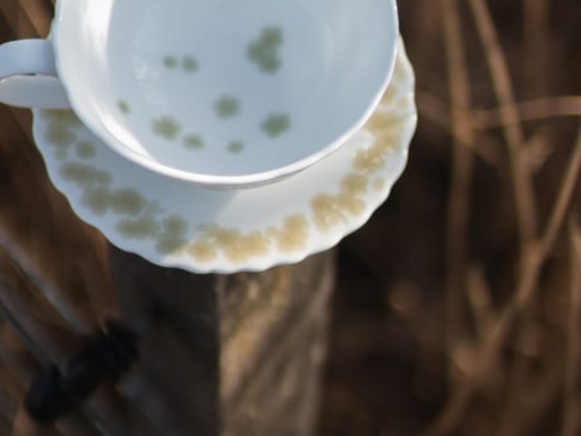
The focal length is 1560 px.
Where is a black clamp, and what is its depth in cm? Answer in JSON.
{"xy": [84, 372], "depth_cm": 55.2}
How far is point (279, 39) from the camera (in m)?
0.526
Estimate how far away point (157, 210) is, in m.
0.481
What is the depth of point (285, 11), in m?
0.528
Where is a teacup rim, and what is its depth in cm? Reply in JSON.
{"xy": [204, 176], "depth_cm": 45.5}
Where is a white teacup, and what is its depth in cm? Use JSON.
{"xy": [214, 36], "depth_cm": 52.8}
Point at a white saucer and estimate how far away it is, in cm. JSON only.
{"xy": [231, 211], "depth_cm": 48.2}
